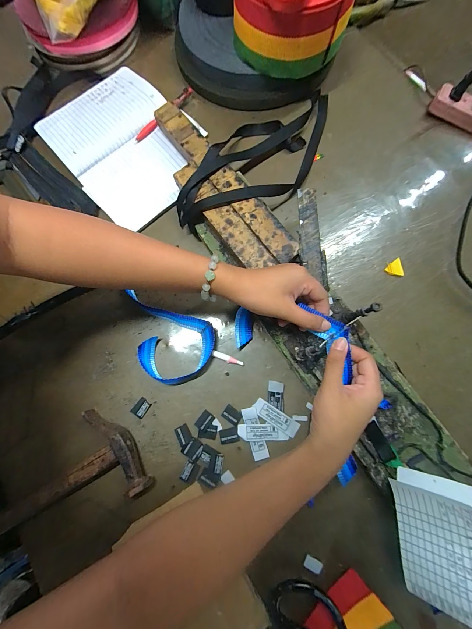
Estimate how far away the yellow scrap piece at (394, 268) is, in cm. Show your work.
Opposite edges: (384, 270), (403, 270)
True span across the view ≈ 2.9 cm
Apparent span = 403 - 384 = 19 px
Focal length ≈ 250 px
Distance from the camera = focal length × true span / apparent span = 250 × 2.9 / 19 = 38.2 cm
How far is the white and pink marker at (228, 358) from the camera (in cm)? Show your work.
Opposite edges: (212, 352), (243, 365)
True span across the view ≈ 4.7 cm
Apparent span = √((243 - 212)² + (365 - 352)²) = 34 px
Distance from the camera = focal length × true span / apparent span = 250 × 4.7 / 34 = 34.6 cm
